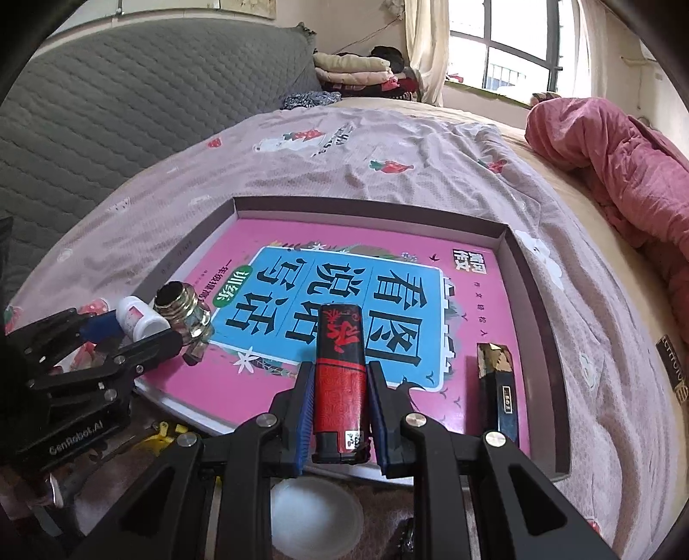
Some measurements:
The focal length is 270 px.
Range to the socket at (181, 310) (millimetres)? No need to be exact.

about 157 mm

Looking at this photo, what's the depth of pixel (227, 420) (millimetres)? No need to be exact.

about 133 mm

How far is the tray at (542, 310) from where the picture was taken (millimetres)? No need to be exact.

about 145 mm

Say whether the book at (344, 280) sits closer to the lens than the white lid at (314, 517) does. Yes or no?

no

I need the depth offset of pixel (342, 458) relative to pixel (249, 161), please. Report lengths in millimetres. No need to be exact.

about -344 mm

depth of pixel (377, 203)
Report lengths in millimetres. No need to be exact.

about 246 mm

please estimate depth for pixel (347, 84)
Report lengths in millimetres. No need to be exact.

about 1316 mm

